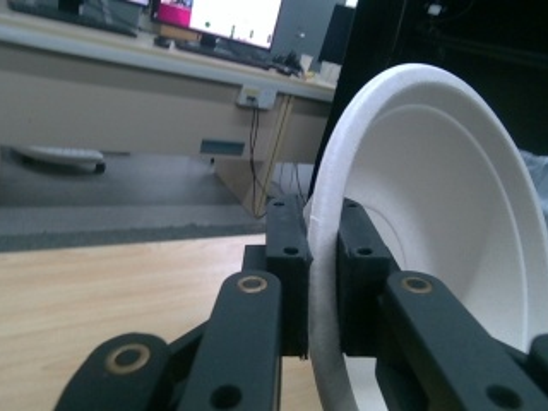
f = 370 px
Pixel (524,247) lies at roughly 7.4 in from the camera.
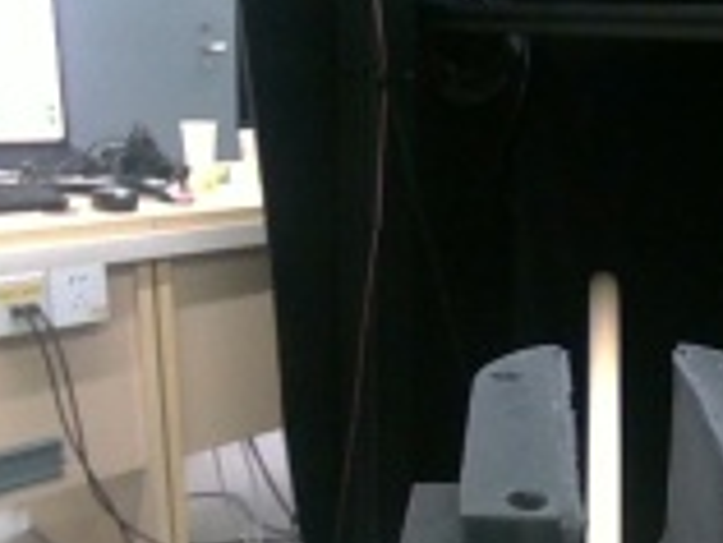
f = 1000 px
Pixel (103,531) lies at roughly 74.5 in from the camera.
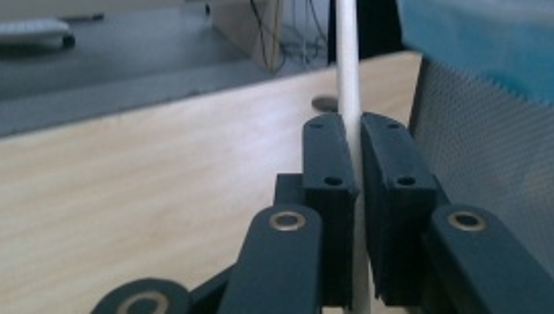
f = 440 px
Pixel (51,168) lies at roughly 16.9 in from the camera.
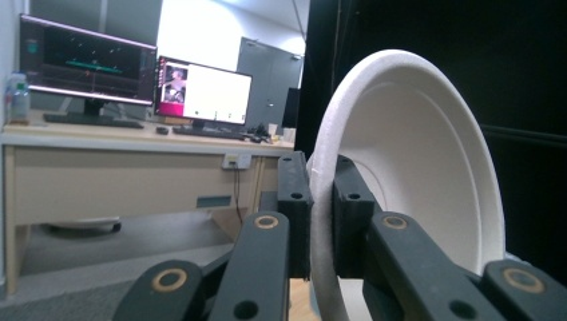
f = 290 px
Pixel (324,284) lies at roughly 3.3 in from the camera.
